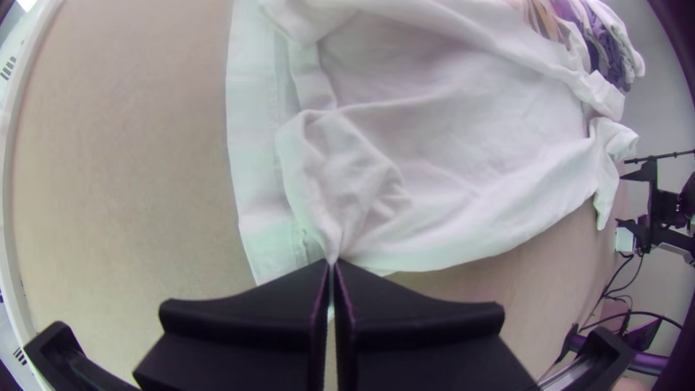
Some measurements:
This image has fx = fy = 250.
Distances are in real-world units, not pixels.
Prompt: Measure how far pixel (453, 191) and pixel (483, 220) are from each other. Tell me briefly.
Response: About 32 millimeters, straight-line.

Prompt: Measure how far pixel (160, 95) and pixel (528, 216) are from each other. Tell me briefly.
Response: About 273 millimeters, straight-line.

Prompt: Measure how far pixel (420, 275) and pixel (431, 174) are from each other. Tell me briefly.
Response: About 59 millimeters, straight-line.

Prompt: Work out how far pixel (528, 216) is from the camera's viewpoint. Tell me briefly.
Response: Approximately 156 millimeters.

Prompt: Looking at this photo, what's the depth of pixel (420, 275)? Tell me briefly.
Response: That's 136 millimeters.

